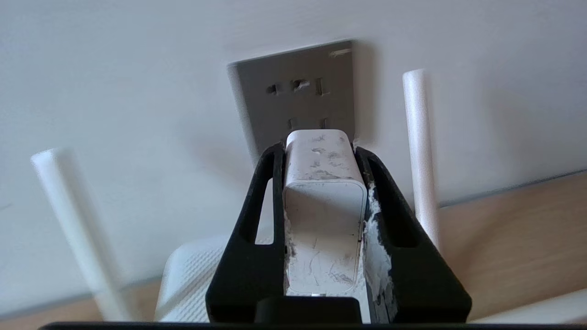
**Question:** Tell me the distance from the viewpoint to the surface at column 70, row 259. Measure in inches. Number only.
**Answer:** 10.5

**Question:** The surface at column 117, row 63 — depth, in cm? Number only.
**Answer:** 19.0

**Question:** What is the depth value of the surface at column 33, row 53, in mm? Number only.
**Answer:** 182

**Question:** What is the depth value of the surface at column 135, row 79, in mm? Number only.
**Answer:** 197

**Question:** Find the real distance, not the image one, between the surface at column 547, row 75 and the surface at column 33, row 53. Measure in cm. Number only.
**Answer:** 38.1

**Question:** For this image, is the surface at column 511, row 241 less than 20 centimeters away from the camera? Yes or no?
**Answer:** no

